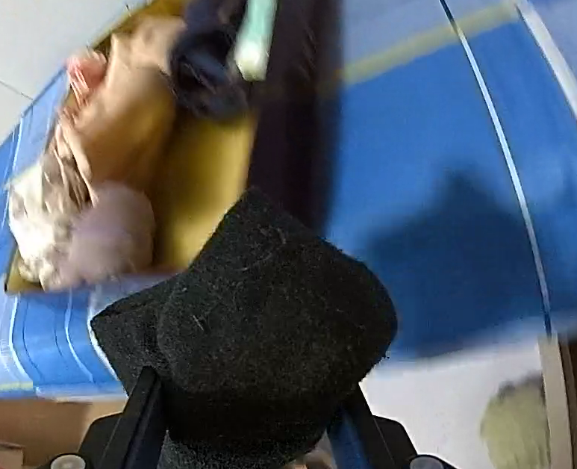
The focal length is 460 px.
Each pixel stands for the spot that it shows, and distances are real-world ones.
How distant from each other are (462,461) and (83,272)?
1.202 feet

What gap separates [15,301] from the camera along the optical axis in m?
0.443

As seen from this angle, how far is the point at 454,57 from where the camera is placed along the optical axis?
0.705 ft

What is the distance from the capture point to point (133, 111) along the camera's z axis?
305 mm

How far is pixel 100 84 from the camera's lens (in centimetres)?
41.5

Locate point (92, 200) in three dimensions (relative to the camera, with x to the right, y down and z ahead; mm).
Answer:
(-140, -25, 309)

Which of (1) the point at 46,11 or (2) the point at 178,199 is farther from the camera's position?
(1) the point at 46,11

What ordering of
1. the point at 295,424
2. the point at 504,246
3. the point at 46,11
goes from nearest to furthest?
the point at 295,424
the point at 504,246
the point at 46,11

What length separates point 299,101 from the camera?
0.254 metres

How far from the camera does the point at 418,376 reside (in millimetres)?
430

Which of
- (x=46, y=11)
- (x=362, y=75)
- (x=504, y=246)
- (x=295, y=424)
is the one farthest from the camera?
(x=46, y=11)

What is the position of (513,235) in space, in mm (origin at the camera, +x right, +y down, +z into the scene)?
(95, 0, 178)

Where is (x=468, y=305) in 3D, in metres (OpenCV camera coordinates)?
(0.079, 0.030, 0.189)

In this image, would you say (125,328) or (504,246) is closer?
(125,328)

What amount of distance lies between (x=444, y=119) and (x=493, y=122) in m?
0.025

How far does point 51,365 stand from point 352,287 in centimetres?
37.2

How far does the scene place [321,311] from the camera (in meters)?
0.107

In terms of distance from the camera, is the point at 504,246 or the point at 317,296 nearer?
the point at 317,296

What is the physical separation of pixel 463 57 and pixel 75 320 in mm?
338

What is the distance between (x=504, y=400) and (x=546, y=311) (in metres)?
0.248

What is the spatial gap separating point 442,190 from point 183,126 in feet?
0.720

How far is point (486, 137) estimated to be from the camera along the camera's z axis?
0.626ft

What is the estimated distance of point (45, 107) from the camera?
2.034 ft
